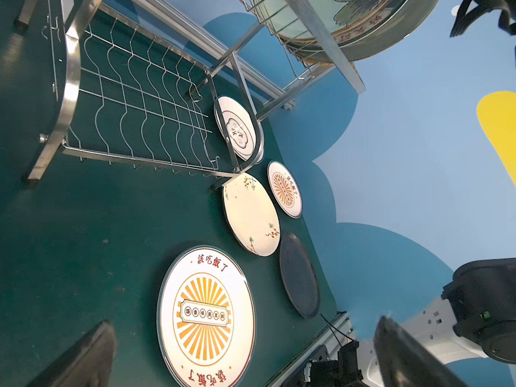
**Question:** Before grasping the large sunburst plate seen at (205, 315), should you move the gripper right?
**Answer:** No

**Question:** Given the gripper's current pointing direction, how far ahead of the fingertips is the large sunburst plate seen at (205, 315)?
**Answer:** 7.7 inches forward.

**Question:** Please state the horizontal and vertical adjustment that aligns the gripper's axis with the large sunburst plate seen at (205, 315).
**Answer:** 2.4 inches left, then 10.5 inches down.

